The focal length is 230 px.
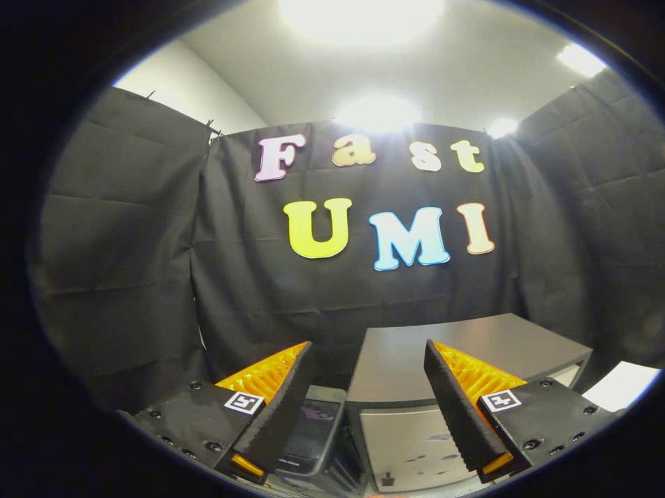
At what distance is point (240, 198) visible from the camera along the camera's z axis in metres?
1.059

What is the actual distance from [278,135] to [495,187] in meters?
1.284

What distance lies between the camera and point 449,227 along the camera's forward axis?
0.976 meters

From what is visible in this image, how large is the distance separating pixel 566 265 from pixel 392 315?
2.912ft

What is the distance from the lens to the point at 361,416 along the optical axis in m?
0.221

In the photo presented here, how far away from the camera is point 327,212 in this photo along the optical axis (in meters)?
1.076

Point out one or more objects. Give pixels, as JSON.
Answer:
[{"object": "washing machine", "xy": [404, 443]}, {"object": "phone", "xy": [315, 429]}]

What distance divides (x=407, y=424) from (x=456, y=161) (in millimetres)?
1336

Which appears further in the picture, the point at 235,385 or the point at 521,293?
the point at 521,293

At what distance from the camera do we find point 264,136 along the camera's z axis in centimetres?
115.2

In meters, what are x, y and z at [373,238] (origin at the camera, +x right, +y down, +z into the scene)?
(0.186, -0.054, 1.035)

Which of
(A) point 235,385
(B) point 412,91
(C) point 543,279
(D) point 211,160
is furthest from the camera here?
(B) point 412,91

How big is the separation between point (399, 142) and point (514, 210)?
2.546ft

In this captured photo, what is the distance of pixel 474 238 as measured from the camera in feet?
3.085

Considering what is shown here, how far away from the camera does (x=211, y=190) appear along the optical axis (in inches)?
40.68

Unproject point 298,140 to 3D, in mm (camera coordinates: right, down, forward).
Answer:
(-213, -690, 1130)

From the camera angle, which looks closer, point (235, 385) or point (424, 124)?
point (235, 385)

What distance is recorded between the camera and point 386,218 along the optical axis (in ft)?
3.386
